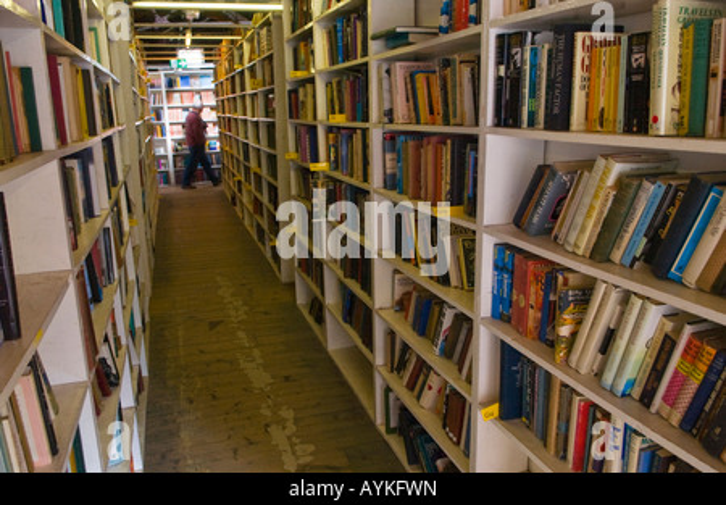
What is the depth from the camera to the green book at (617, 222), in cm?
130.9
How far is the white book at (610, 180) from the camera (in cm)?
135.5
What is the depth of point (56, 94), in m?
1.783
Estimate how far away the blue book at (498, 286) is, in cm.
175.3
